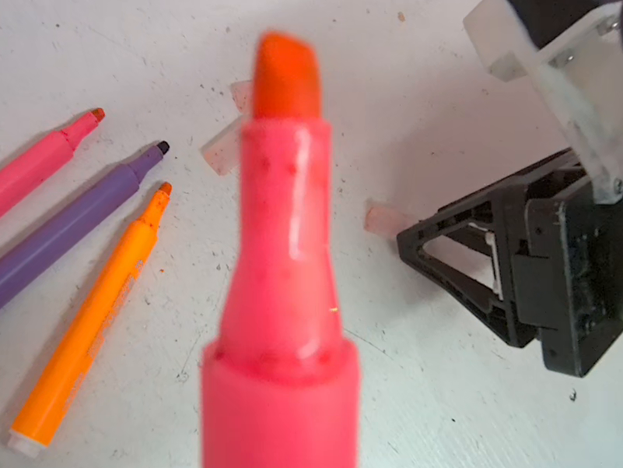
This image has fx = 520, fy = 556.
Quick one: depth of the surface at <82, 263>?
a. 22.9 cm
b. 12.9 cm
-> a
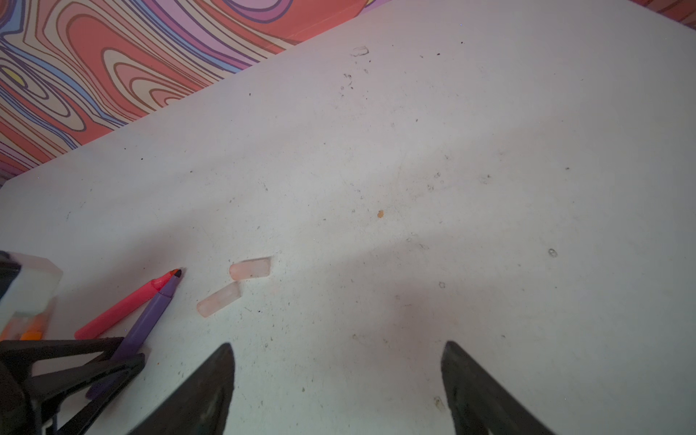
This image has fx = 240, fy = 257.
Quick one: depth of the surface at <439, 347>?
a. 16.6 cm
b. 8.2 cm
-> a
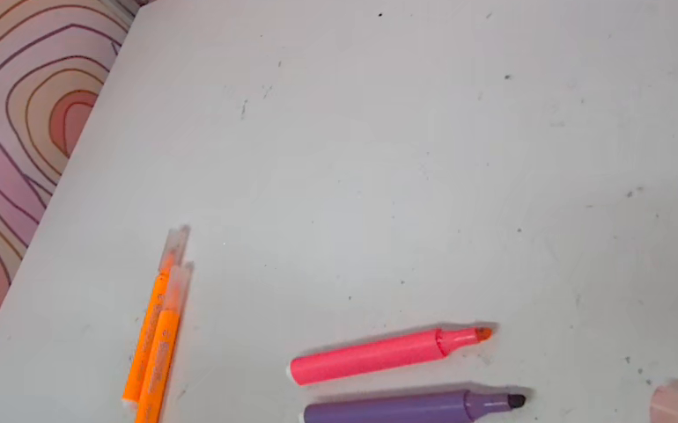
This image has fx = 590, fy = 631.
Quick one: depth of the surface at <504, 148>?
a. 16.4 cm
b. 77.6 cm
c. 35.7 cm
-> c
